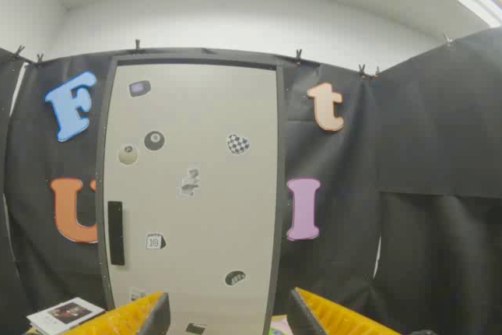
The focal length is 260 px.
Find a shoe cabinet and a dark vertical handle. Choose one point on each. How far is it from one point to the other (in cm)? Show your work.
Shoe cabinet: pixel (191, 209), depth ≈ 51.1 cm
Dark vertical handle: pixel (116, 232), depth ≈ 49.0 cm
Difference across the image ≈ 16.5 cm
Depth difference = 51.1 - 49.0 = 2.1 cm
Distance = sqrt(difference across the image^2 + depth difference^2) = sqrt(16.5^2 + 2.1^2) = 16.6 cm
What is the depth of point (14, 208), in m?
0.913
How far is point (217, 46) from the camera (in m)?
1.124
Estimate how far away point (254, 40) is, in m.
1.139
